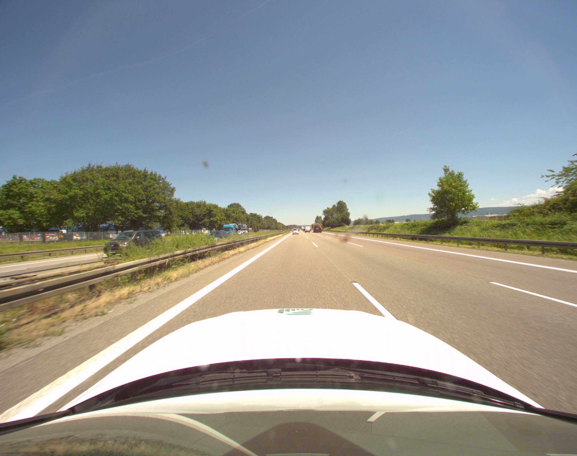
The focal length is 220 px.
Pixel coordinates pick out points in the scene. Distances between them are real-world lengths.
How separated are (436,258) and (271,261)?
793 centimetres

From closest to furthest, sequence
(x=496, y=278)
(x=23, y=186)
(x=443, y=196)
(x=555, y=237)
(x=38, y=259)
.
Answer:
1. (x=496, y=278)
2. (x=555, y=237)
3. (x=38, y=259)
4. (x=443, y=196)
5. (x=23, y=186)

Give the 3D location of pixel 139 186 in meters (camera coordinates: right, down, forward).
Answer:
(-35.45, -9.13, 49.98)

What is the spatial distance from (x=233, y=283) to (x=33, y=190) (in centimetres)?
6737

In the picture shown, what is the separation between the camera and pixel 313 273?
734 cm

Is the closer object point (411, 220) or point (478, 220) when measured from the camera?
point (478, 220)

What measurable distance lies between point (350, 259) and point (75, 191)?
49670 millimetres

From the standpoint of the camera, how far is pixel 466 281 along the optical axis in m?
6.06

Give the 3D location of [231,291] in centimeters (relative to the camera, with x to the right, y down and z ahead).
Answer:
(-152, 159, 542)

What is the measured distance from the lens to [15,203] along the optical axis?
50.5m

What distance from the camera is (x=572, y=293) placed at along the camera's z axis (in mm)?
4829

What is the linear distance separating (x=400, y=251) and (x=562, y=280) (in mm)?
7568

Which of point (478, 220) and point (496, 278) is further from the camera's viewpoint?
point (478, 220)

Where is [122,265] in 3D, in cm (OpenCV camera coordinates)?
(-423, 96, 537)

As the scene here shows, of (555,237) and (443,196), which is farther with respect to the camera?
(443,196)

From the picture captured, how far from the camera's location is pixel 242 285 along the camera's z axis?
6.00m

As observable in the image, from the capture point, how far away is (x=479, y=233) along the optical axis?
18534mm

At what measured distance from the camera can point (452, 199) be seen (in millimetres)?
22831

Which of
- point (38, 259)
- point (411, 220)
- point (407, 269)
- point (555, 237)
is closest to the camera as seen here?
point (407, 269)

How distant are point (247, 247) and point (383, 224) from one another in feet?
119

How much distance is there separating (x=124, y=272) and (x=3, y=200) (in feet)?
245

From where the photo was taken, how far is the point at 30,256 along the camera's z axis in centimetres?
2123

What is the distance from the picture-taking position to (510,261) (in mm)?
9185
